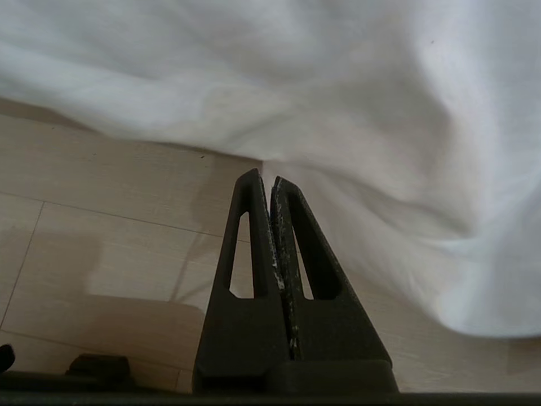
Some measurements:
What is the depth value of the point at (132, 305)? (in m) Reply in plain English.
The depth of the point at (132, 305) is 0.536 metres.
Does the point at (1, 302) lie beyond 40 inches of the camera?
no
